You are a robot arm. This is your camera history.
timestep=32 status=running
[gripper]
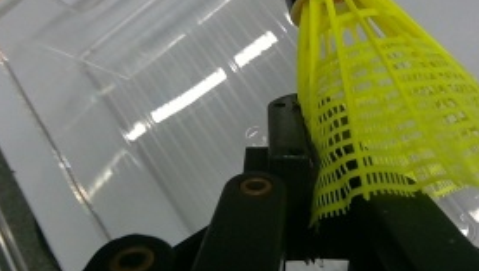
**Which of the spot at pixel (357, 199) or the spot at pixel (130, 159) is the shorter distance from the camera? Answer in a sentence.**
The spot at pixel (357, 199) is closer.

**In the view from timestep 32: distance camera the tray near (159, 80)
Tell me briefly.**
Roughly 26.3 cm.

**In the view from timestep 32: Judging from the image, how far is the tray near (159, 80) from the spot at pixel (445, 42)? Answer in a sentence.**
They're about 19.0 cm apart.

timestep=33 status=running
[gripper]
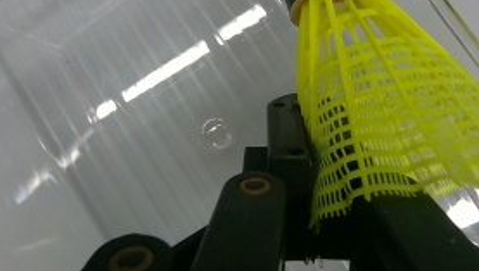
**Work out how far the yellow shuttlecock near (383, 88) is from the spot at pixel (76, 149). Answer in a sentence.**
It comes to 15.1 cm.

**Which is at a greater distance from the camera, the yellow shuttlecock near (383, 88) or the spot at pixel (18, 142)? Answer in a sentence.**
The spot at pixel (18, 142) is more distant.

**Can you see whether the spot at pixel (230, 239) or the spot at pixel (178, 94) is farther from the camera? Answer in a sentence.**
The spot at pixel (178, 94) sits farther back.

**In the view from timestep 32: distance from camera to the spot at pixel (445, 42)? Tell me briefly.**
Looks like 22.4 cm.

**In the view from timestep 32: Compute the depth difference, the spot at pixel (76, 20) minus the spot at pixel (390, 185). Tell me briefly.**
Roughly 20.4 cm farther from the camera.

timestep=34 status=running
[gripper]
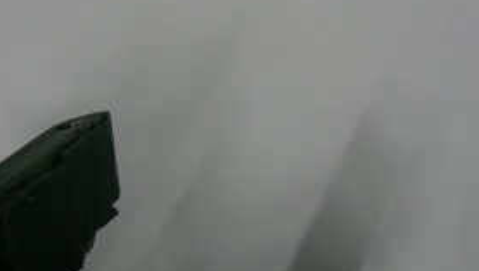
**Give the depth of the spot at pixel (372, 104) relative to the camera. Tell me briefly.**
Approximately 14.8 cm.

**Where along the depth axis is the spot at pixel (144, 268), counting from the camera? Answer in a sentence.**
That's 12.1 cm.

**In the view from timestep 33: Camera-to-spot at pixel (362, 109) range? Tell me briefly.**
8.0 cm, roughly.

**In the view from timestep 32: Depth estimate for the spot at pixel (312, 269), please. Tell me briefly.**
About 23.8 cm.

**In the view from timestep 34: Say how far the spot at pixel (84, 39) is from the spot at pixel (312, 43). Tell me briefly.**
~9.0 cm

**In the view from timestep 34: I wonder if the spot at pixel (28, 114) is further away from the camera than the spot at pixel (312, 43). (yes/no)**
no

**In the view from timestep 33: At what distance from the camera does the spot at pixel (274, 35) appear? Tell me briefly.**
About 16.8 cm from the camera.

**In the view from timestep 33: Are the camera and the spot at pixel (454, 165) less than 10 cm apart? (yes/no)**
yes

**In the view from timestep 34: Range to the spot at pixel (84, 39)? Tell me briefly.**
About 14.3 cm from the camera.

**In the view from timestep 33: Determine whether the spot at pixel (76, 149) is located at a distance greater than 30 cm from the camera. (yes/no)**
no

